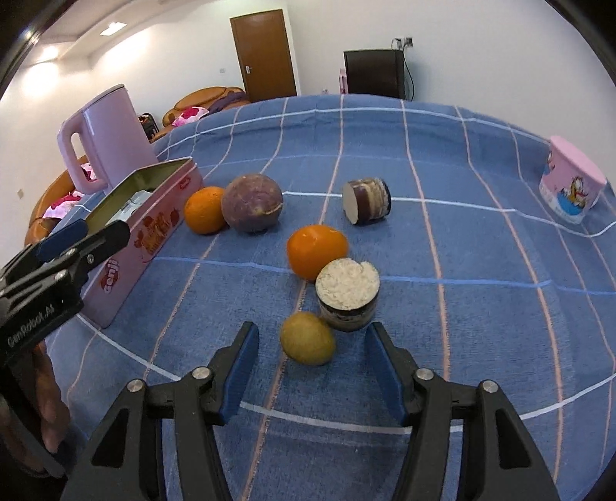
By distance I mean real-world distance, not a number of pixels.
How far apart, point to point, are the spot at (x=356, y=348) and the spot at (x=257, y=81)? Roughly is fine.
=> roughly 437 cm
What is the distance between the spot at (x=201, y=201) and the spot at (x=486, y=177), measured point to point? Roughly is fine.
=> roughly 32 cm
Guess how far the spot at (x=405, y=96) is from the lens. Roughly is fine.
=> roughly 114 cm
